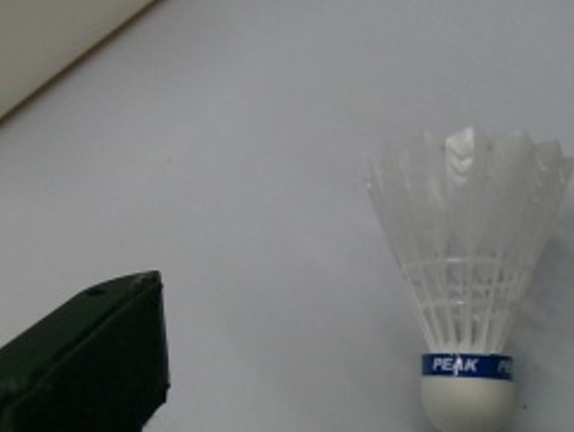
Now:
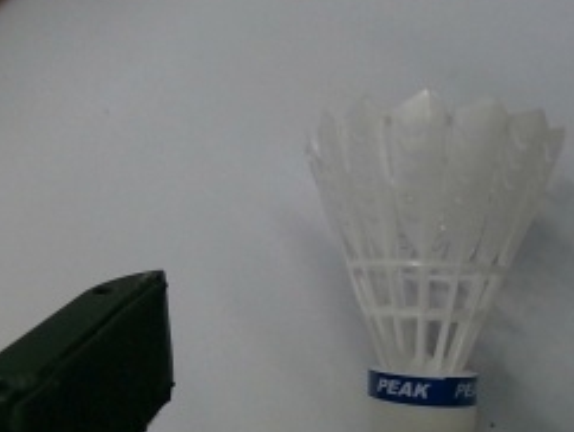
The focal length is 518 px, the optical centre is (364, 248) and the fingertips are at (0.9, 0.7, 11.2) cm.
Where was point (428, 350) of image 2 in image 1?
[473, 335]
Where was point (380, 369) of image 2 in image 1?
[433, 351]
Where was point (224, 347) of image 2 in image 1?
[285, 351]
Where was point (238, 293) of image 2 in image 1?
[295, 306]
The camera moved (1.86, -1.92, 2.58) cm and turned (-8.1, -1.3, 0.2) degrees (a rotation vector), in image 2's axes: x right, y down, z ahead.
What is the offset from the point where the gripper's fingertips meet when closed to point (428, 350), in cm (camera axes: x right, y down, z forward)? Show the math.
Same point in image 1: (473, 335)
Lens distortion: small
Corrected for the turn = (473, 335) rotated by (8.1, 1.3, -0.2) degrees = (484, 261)
Parallax in y = 261 - 350 = -89 px
Pixels from centre = 261 - 248 = 13 px
Depth = (focal length * move down - pixels from centre * move ahead) / parallax = (518 * (-1.92) - 13 * 2.58) / (-89) = (-994.56 - 33.54) / (-89) = -1028.1 / (-89) = 11.6 cm
Right of the camera = (x - centre x) * depth / focal length = (428 - 364) * 11.6 / 518 = 1.4 cm
Down from the camera = (y - centre y) * depth / focal length = (350 - 248) * 11.6 / 518 = 2.3 cm
From the fingertips = (right, down, depth) - fingertips = (1.4, 2.3, 11.6) - (0.9, 0.7, 11.2) = (0.5, 1.6, 0.4) cm
Would closing now pinch that exact spot? maybe
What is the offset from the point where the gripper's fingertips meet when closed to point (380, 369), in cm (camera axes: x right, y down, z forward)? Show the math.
Same point in image 1: (433, 351)
Lens distortion: small
Corrected for the turn = (433, 351) rotated by (8.1, 1.3, -0.2) degrees = (444, 276)
Parallax in y = 276 - 369 = -93 px
Pixels from centre = 276 - 248 = 28 px
Depth = (focal length * move down - pixels from centre * move ahead) / parallax = (518 * (-1.92) - 28 * 2.58) / (-93) = (-994.56 - 72.24) / (-93) = -1066.8 / (-93) = 11.5 cm
Right of the camera = (x - centre x) * depth / focal length = (380 - 364) * 11.5 / 518 = 0.4 cm
Down from the camera = (y - centre y) * depth / focal length = (369 - 248) * 11.5 / 518 = 2.7 cm
From the fingertips = (right, down, depth) - fingertips = (0.4, 2.7, 11.5) - (0.9, 0.7, 11.2) = (-0.5, 2.0, 0.3) cm
Would closing now pinch that exact spot? no
